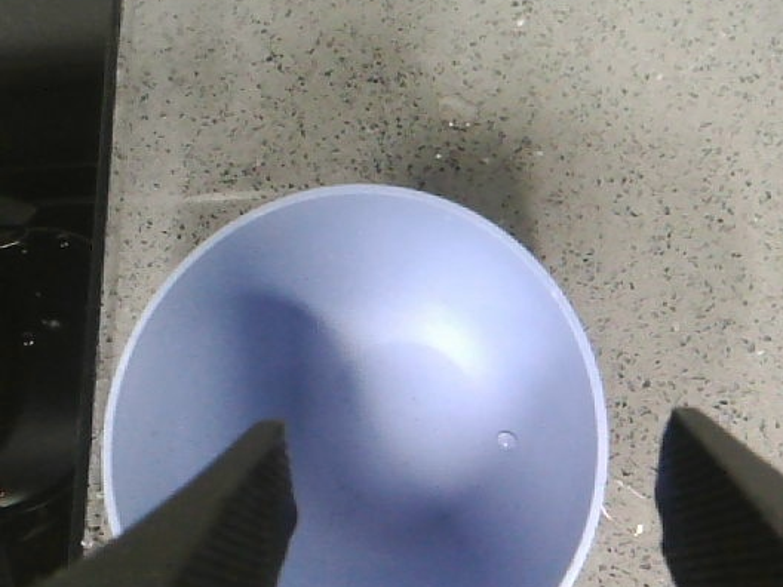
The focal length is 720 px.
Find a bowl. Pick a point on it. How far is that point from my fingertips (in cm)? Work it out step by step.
Where the fingertips would meet: pixel (484, 467), depth: about 11.7 cm
Bowl: pixel (371, 316), depth: about 27.6 cm
Forward = object depth - fingertip depth = 27.6 - 11.7 = 15.9 cm
Right of the fingertips: about -4.2 cm
Down from the fingertips: about -1.4 cm
Straight-line distance = sqrt(forward^2 + right^2 + down^2) = sqrt(15.9^2 + (-4.2)^2 + (-1.4)^2) = 16.5 cm
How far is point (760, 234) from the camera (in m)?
0.28
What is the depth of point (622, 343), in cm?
27.5
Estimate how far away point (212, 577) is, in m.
0.08
